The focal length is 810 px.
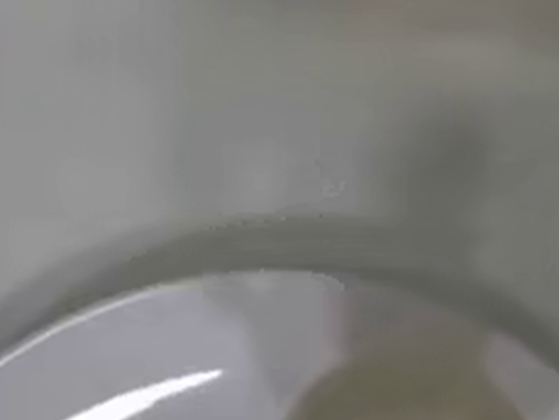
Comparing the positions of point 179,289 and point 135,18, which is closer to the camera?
point 179,289

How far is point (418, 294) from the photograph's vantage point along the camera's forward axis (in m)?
0.279

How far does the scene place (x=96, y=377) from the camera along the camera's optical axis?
0.280 metres

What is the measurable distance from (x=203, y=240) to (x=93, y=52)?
3.18 inches

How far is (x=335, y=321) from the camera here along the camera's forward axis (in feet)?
0.920

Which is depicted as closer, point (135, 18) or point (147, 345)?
point (147, 345)

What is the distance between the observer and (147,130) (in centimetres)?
30.8

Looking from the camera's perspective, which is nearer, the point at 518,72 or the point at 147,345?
the point at 147,345

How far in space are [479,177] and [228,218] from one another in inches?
3.77

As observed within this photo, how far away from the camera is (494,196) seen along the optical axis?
0.991ft

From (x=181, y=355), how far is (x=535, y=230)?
0.139m

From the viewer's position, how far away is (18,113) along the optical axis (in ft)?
1.016

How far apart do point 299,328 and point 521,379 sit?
8.1cm

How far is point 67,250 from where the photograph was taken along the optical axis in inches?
11.84

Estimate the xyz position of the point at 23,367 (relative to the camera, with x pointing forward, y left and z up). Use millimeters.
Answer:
(275, 84, -53)

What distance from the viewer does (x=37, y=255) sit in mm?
301

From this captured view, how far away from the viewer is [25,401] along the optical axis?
27.6 cm

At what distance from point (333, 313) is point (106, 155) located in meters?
0.102

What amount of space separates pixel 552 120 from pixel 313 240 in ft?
0.340

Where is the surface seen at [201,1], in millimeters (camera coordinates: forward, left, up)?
(316, 28, 77)

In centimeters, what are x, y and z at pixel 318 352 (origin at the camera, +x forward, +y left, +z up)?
(28.2, -1.4, -5.0)
